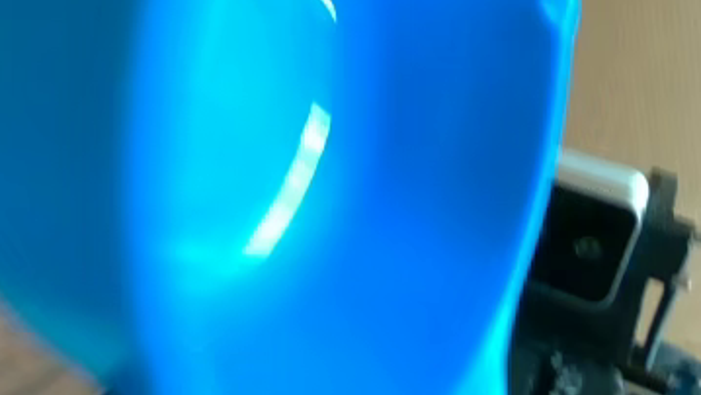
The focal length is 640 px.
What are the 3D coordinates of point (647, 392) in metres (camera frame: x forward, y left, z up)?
(0.210, -0.103, -0.068)

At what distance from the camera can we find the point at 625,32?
2.246ft

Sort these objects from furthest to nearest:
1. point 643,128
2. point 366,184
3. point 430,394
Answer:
point 643,128 → point 366,184 → point 430,394

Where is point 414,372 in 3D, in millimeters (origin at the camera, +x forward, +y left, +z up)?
(104, -11, -29)

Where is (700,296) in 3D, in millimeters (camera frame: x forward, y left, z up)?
(750, -438, -125)

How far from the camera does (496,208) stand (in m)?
0.117

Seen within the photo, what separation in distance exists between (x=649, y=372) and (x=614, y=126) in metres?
0.573

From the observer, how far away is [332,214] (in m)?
0.123

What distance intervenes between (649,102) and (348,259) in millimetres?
684

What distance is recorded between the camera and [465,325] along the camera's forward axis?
0.362 ft

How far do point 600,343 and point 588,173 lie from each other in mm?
61

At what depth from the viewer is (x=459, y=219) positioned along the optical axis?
0.392 feet

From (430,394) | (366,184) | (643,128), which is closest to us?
(430,394)

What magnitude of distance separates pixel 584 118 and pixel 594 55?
0.247 feet

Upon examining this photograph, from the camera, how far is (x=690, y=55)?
66.2 cm

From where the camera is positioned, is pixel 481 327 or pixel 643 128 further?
pixel 643 128

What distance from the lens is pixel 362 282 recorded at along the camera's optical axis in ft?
0.383

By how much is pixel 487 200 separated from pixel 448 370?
0.033 meters

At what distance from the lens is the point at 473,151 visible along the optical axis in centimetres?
12.0

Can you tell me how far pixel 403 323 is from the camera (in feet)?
0.365

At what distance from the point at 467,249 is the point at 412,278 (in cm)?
1.2

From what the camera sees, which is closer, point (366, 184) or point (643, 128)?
point (366, 184)
